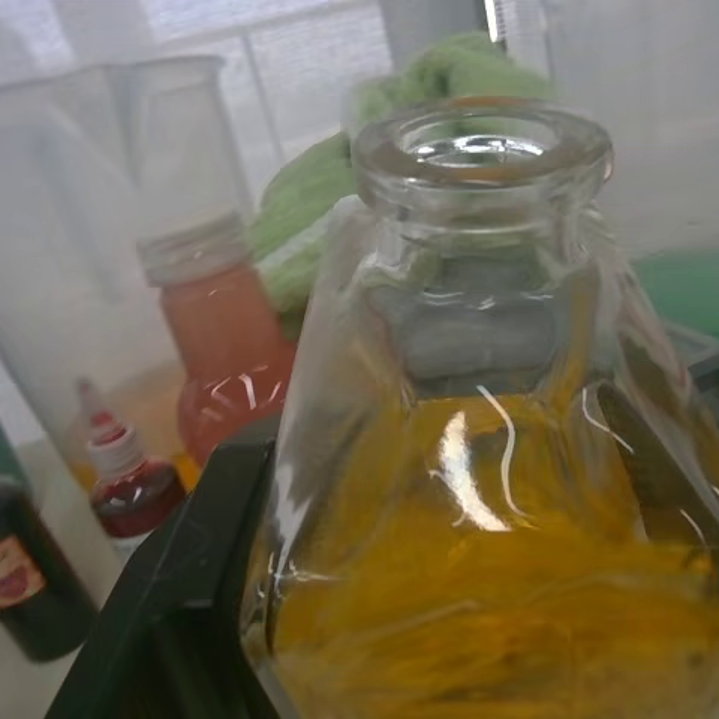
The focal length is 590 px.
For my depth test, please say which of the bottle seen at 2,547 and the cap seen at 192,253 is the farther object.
the bottle
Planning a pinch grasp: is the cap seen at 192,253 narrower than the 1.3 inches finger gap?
yes
